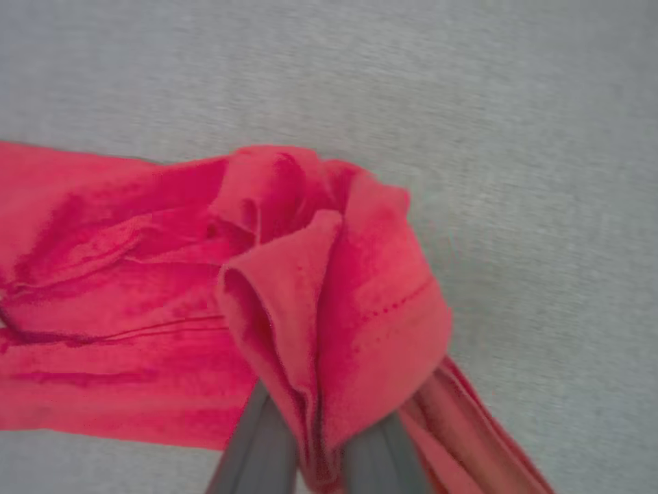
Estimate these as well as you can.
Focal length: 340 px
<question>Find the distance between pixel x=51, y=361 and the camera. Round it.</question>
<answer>15 centimetres, roughly.</answer>
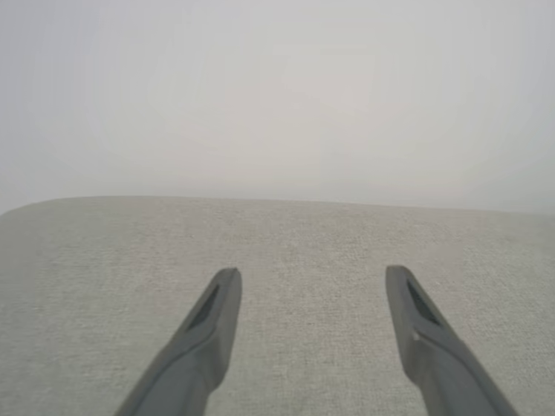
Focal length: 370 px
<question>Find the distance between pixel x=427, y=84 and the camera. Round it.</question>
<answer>54 centimetres, roughly.</answer>
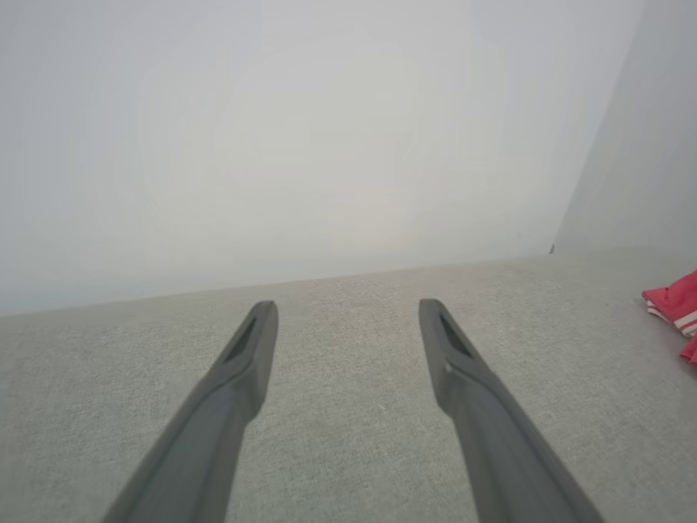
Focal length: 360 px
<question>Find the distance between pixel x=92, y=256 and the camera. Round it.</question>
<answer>45 centimetres, roughly.</answer>
